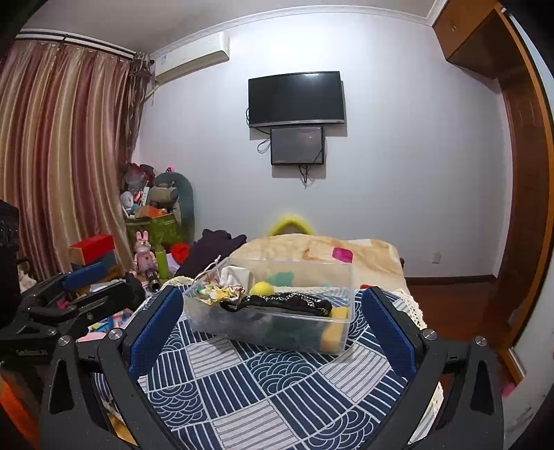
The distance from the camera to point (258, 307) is 26.0 centimeters.
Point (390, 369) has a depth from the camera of 18.9 centimeters.
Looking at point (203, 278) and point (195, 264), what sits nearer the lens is point (203, 278).
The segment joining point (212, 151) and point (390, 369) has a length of 185.0 centimeters.
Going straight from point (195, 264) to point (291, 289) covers 56.3 centimeters.
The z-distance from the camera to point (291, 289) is 41.9 centimeters.
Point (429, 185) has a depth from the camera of 129.4 centimeters.
